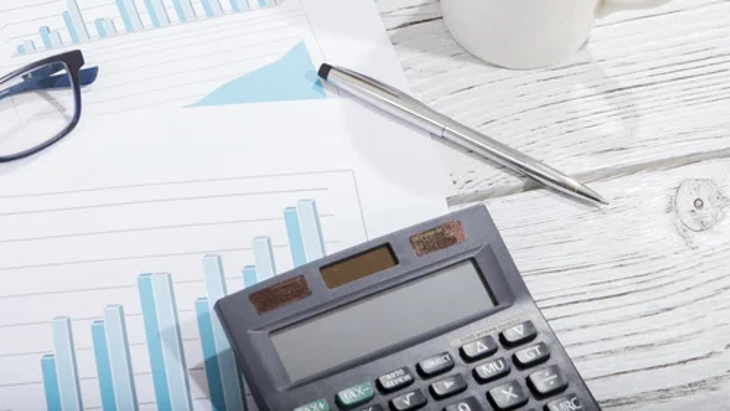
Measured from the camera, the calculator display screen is 67cm away.
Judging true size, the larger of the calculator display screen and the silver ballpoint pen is the silver ballpoint pen.
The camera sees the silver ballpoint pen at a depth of 72cm.
